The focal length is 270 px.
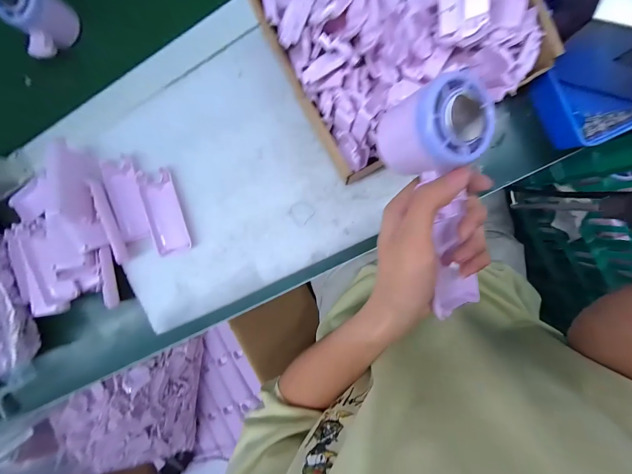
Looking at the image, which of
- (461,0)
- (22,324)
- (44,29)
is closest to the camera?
(461,0)

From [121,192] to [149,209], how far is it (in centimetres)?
4.7

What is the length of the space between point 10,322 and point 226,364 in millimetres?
347

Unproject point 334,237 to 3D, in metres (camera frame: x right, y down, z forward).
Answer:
(0.022, 0.001, 0.322)

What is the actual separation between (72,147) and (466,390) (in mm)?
475

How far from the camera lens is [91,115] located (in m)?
0.334

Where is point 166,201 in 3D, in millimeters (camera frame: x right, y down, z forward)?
(-185, -44, 334)

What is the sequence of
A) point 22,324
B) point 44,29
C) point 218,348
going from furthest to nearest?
1. point 218,348
2. point 22,324
3. point 44,29

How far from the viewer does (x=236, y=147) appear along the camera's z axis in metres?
0.333

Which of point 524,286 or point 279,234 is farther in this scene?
point 524,286

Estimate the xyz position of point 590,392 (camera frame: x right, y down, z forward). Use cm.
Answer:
(21.4, 12.2, 21.1)

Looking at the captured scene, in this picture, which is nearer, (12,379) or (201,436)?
(12,379)

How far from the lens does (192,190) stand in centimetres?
33.7

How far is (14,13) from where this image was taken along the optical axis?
0.302 metres

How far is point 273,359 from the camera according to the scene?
0.460m

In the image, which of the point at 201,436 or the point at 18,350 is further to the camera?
the point at 201,436

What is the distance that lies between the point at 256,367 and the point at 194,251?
0.731 ft

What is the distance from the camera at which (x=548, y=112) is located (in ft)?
0.882

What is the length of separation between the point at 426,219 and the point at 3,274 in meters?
0.518

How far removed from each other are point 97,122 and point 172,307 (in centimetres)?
25.0

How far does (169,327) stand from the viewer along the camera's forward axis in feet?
1.176

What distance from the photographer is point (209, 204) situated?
337 millimetres

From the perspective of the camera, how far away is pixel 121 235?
337 millimetres
